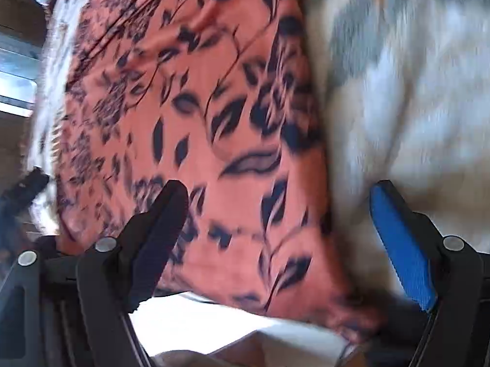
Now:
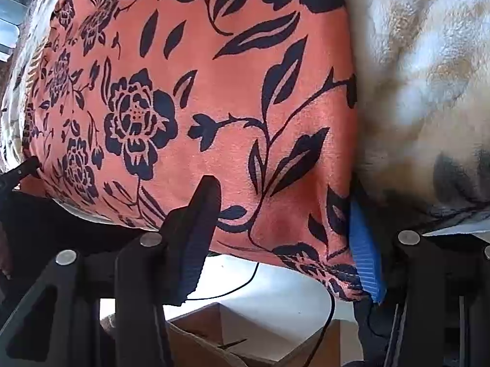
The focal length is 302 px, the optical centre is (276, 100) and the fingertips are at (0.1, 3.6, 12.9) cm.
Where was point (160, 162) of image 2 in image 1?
[187, 253]
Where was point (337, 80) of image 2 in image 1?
[311, 218]
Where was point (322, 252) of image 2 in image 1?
[330, 320]
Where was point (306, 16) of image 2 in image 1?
[286, 156]
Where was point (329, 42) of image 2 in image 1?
[304, 187]
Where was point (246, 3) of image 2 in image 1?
[238, 127]
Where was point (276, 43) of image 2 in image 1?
[265, 176]
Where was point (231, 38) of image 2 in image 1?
[229, 164]
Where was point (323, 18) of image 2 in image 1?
[299, 163]
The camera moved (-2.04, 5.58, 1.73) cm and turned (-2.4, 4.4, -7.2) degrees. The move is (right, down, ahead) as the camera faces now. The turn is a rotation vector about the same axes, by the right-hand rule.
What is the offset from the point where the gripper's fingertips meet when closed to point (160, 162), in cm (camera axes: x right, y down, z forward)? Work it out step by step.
Match in image 1: (187, 253)
Lens distortion: too large to triangulate
Depth ≈ 16.9 cm
Right of the camera ≈ -7.0 cm
Down from the camera ≈ 3.7 cm
Offset = (right, down, depth) - fingertips = (-7.0, 3.7, 16.9) - (0.1, 3.6, 12.9) = (-7.1, 0.1, 4.0) cm
Between the fingers? no
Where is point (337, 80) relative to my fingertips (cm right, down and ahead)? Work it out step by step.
Match in image 1: (311, 218)
Lens distortion: small
Without the rotation = (311, 218) rotated by (2.4, -4.4, 7.2) degrees = (273, 205)
Shift in y = 205 - 80 = 125 px
Pixels from centre = 205 - 100 = 105 px
Depth = (focal length × move down - pixels from centre × move ahead) / shift = (302 × 5.58 - 105 × 1.73) / 125 = (1685.16 - 181.65) / 125 = 1503.51 / 125 = 12.0 cm
Right of the camera = (x - centre x) × depth / focal length = (337 - 276) × 12.0 / 302 = 2.4 cm
Down from the camera = (y - centre y) × depth / focal length = (80 - 100) × 12.0 / 302 = -0.8 cm
Offset = (right, down, depth) - fingertips = (2.4, -0.8, 12.0) - (0.1, 3.6, 12.9) = (2.3, -4.4, -0.9) cm
Between the fingers? no
